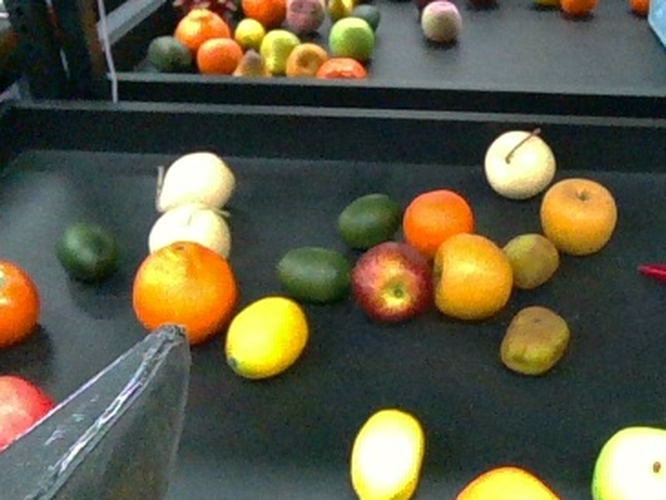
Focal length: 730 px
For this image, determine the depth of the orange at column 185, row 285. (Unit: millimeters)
Approximately 704 millimeters.
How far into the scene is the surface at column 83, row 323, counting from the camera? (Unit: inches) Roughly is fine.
Approximately 31 inches.
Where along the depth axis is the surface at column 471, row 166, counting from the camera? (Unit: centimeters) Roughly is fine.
Approximately 100 centimeters.
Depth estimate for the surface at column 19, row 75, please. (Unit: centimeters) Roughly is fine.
Approximately 115 centimeters.
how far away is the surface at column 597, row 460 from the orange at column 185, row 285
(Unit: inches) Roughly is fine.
Approximately 16 inches.
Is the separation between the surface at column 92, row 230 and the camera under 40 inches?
Yes.
